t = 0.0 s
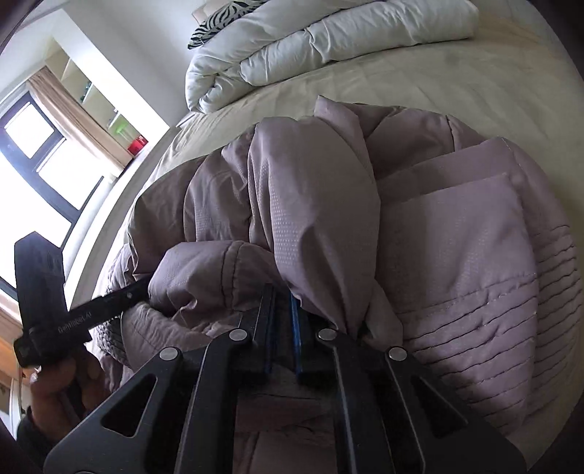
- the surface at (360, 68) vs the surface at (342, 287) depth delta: 267 mm.
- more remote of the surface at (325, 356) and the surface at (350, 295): The surface at (350, 295).
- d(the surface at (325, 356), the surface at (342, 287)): 32 mm.
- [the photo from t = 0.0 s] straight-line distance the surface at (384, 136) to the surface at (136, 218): 231 mm.
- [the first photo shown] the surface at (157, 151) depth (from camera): 1311 mm.
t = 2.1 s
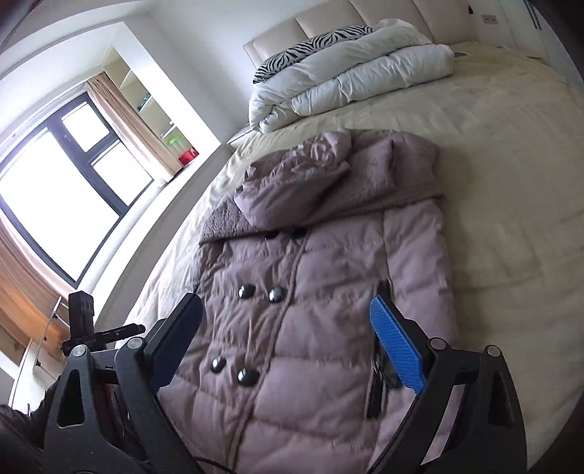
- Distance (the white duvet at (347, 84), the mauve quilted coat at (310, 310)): 841 mm.
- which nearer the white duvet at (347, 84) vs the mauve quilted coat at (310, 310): The mauve quilted coat.
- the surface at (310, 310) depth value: 239 mm.
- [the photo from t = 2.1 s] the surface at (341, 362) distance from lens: 183 mm.
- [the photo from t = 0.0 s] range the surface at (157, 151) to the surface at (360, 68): 1436 mm.
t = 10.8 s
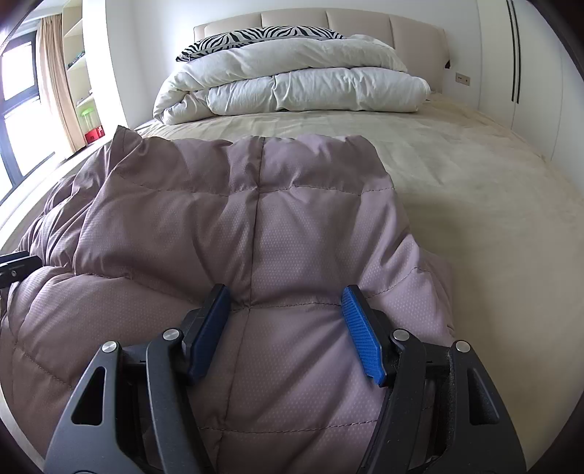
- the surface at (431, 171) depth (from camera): 279 mm.
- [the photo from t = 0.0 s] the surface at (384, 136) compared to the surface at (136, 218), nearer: The surface at (384, 136).
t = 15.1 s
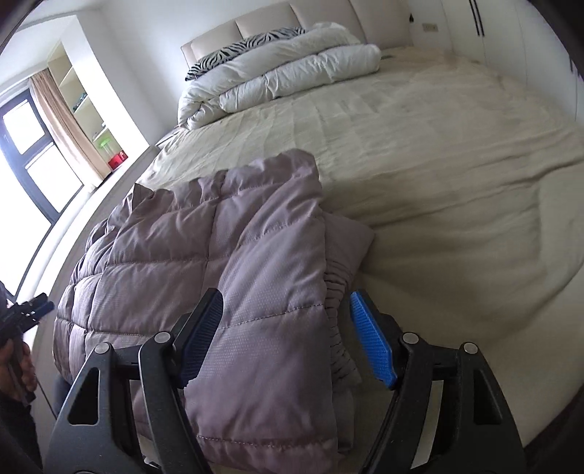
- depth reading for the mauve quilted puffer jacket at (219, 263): 178 mm.
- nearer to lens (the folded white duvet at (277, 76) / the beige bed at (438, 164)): The beige bed.
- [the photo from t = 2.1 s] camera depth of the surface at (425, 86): 543 mm.
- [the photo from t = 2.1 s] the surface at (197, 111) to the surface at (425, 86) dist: 1817 mm.
